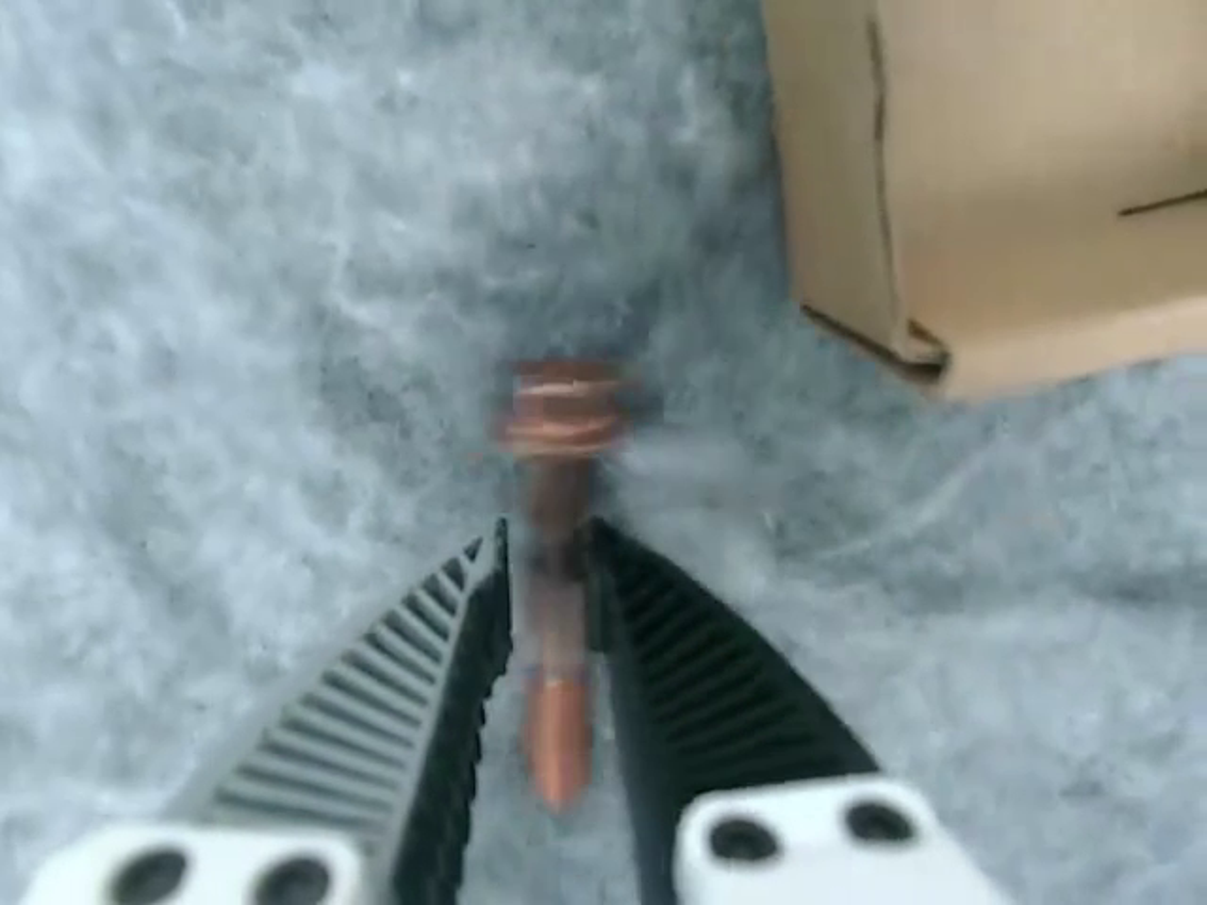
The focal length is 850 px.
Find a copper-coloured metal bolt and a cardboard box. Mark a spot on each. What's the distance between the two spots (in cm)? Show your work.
Copper-coloured metal bolt: at (562, 423), depth: about 11.7 cm
Cardboard box: at (994, 159), depth: about 12.2 cm
Difference across the image: about 7.2 cm
Depth difference = 12.2 - 11.7 = 0.5 cm
Straight-line distance = sqrt(difference across the image^2 + depth difference^2) = sqrt(7.2^2 + 0.5^2) = 7.2 cm
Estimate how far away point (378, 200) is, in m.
0.119
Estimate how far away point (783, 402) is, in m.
0.130
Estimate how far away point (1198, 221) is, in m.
0.113
